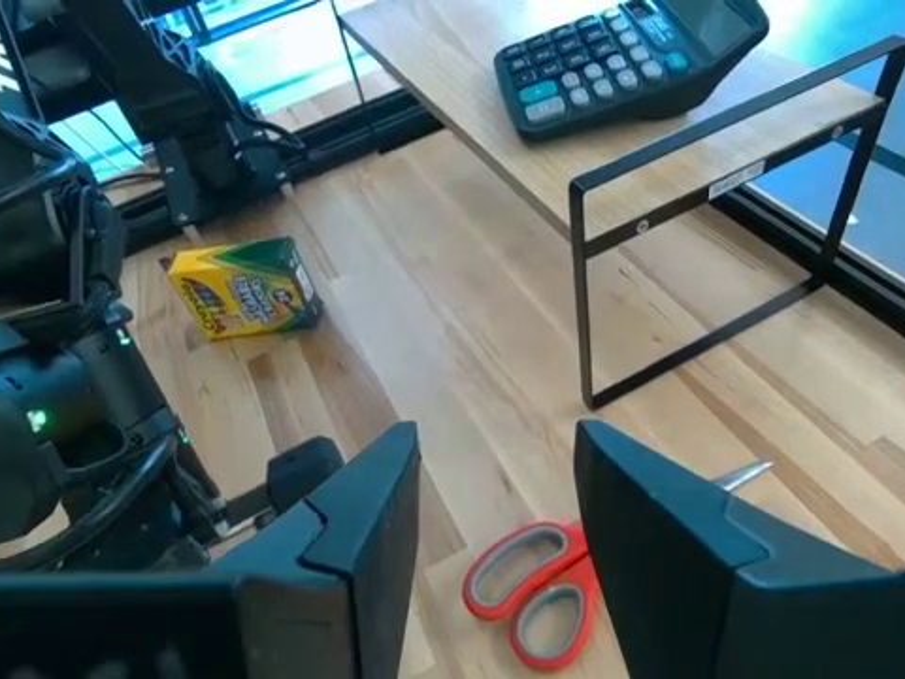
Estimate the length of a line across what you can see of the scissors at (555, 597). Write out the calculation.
Actual size: about 6.7 cm
Opposite edges: (499, 542), (591, 631)
Size in the image = sqrt((591 - 499)^2 + (631 - 542)^2) = 128 px
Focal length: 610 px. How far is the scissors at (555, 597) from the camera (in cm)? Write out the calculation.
Depth = focal length * actual size / size in the image = 610 * 6.7 / 128 = 31.9 cm
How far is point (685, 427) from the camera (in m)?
0.392
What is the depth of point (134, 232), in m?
0.622
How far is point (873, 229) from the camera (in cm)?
167.9
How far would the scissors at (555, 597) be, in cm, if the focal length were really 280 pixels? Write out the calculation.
Depth = focal length * actual size / size in the image = 280 * 6.7 / 128 = 14.7 cm
